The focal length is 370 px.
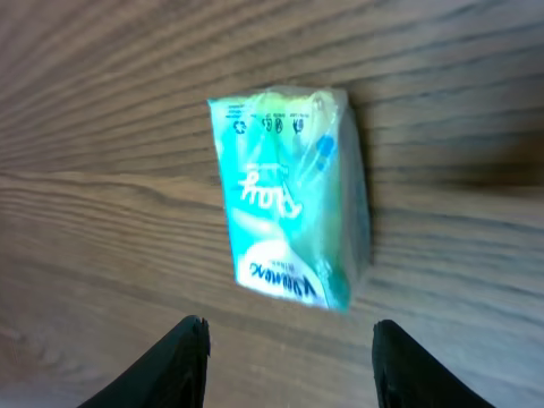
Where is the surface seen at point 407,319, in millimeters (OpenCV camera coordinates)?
(53, 45, 140)

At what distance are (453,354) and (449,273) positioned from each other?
0.033m

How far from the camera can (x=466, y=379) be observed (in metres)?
0.134

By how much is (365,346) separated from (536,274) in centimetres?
7.3

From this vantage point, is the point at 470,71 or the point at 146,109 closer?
the point at 470,71

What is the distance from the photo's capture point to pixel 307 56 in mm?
130

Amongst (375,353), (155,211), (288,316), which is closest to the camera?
(375,353)

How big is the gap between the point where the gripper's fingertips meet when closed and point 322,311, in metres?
0.070

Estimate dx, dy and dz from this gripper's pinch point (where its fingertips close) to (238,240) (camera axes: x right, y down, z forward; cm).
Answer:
(-1.9, -2.1, 4.2)

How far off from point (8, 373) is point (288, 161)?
1.579ft

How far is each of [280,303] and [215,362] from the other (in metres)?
0.071

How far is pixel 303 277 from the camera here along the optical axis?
0.404ft

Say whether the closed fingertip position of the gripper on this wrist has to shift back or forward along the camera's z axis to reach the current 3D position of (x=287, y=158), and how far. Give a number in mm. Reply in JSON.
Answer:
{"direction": "forward", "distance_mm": 18}

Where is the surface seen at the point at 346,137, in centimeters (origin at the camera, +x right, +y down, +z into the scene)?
(2.3, -2.0, 11.0)

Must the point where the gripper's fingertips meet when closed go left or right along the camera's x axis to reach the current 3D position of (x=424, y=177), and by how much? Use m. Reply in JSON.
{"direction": "right", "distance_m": 0.045}

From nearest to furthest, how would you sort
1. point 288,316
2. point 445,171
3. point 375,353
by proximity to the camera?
point 375,353, point 445,171, point 288,316

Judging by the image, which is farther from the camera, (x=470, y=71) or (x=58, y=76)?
(x=58, y=76)

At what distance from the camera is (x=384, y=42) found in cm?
11.5

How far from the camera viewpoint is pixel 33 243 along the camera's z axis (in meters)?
0.294

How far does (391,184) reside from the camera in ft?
0.418

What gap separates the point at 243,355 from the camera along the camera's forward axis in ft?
0.657

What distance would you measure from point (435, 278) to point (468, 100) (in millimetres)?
62

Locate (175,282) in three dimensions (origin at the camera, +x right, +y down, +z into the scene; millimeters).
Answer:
(-54, 45, 213)

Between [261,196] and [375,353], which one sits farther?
[261,196]

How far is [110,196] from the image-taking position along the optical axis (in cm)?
22.1

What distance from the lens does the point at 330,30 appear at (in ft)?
0.404

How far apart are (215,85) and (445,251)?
0.365 feet
